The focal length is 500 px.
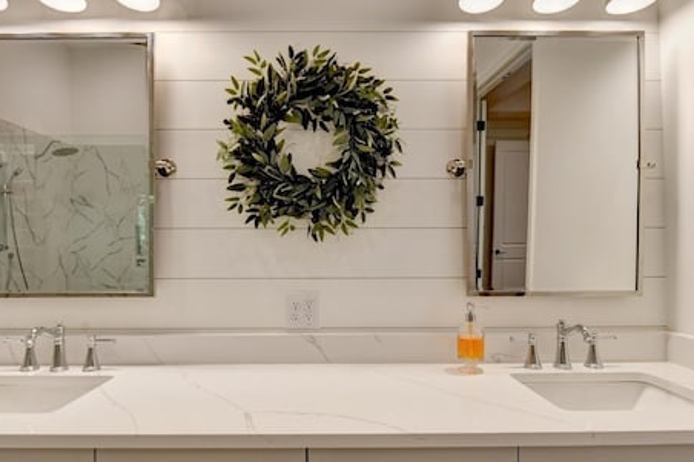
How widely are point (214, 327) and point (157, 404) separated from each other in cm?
45

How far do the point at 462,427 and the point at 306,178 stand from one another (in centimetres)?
87

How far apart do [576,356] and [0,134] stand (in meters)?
1.94

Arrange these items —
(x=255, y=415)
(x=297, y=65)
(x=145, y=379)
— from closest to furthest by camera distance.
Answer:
(x=255, y=415)
(x=145, y=379)
(x=297, y=65)

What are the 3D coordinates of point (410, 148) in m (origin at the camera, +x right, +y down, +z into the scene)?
(0.20, -0.26, 1.62)

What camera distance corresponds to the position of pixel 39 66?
5.04ft

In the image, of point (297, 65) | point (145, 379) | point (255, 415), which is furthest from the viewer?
point (297, 65)

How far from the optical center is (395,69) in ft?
5.36

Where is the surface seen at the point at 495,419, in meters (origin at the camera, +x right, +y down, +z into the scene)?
(0.31, 0.39, 1.03)

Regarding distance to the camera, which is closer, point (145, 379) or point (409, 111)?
point (145, 379)

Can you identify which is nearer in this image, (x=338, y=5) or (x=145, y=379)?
(x=145, y=379)

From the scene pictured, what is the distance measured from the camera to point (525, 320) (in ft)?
5.31

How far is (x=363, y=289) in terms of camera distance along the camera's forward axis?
1.58 meters

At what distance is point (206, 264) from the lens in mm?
1550

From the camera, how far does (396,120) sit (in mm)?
1618

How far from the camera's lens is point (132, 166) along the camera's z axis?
153 centimetres

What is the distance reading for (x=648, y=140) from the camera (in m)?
1.69

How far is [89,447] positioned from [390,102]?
1.27 meters

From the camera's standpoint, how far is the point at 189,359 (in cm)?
150

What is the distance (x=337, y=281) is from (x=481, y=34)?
90 cm

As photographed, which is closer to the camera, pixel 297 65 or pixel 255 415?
pixel 255 415

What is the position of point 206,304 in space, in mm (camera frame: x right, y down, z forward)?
(-451, 236, 1544)

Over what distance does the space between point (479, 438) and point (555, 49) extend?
126cm
